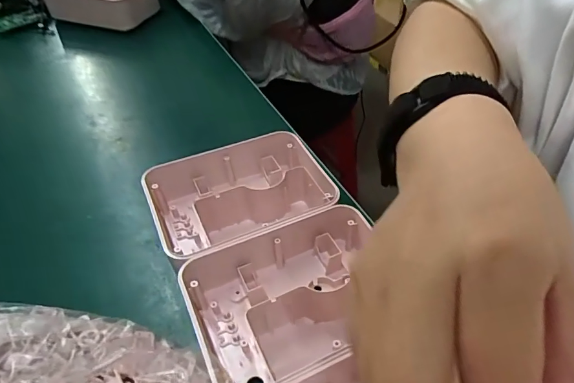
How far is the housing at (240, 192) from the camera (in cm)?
30.3
